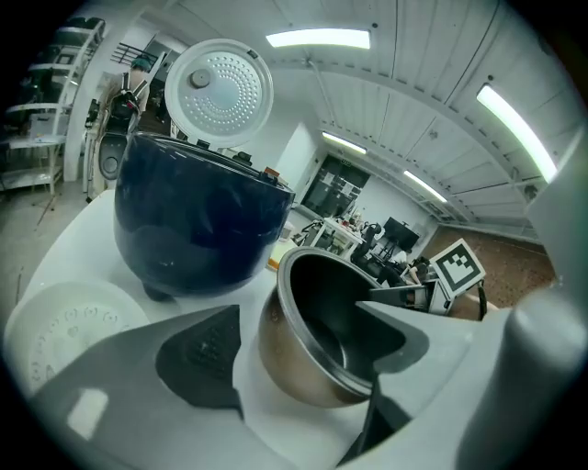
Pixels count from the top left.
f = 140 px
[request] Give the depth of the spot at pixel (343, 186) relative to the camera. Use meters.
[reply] 4.84 m, roughly.
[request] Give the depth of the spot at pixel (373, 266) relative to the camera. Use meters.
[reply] 2.11 m, roughly.
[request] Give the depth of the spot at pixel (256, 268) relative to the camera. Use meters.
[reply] 0.20 m, roughly.
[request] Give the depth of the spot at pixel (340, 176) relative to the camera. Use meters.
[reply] 4.80 m, roughly.
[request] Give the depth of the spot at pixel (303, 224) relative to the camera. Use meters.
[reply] 4.23 m, roughly.
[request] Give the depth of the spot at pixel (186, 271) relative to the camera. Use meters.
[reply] 0.13 m, roughly.
